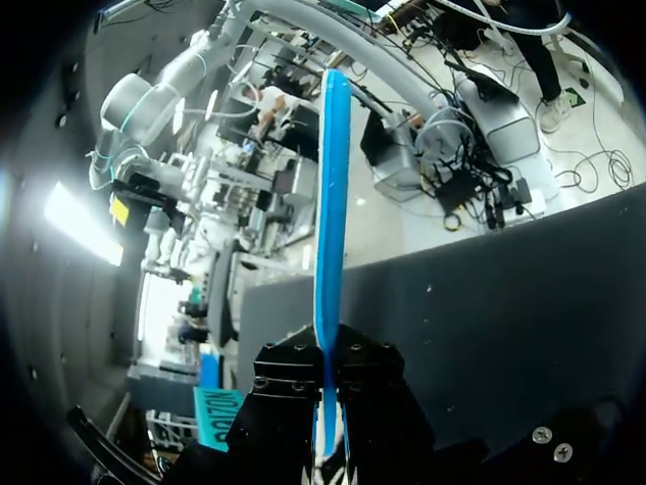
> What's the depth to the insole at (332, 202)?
About 7.5cm
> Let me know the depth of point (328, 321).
About 8.3cm
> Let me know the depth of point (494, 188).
About 62.0cm
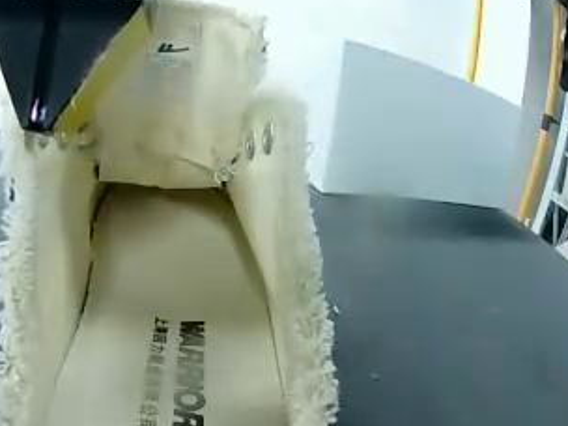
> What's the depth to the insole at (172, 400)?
About 9.7cm
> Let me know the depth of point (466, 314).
About 21.9cm
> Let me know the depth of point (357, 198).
About 36.6cm
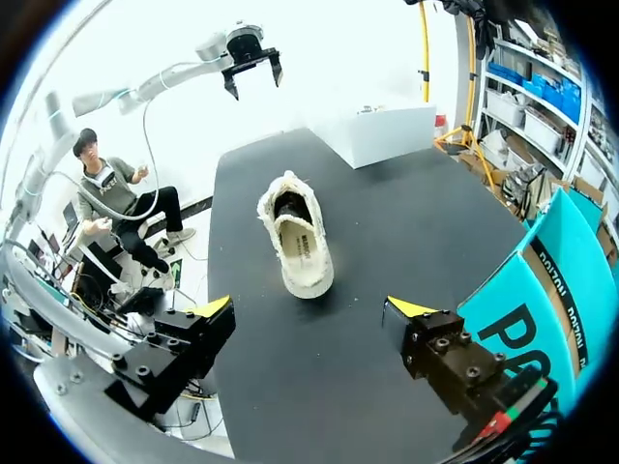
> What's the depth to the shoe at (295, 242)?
About 32.9cm
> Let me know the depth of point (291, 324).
About 27.0cm
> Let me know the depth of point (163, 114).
About 106.1cm
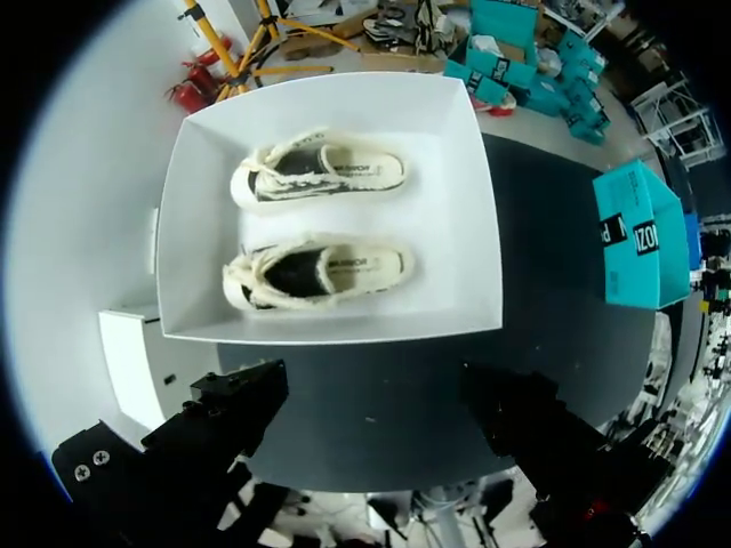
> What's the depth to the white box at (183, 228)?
About 23.9cm
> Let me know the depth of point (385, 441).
About 34.5cm
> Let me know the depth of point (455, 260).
About 33.1cm
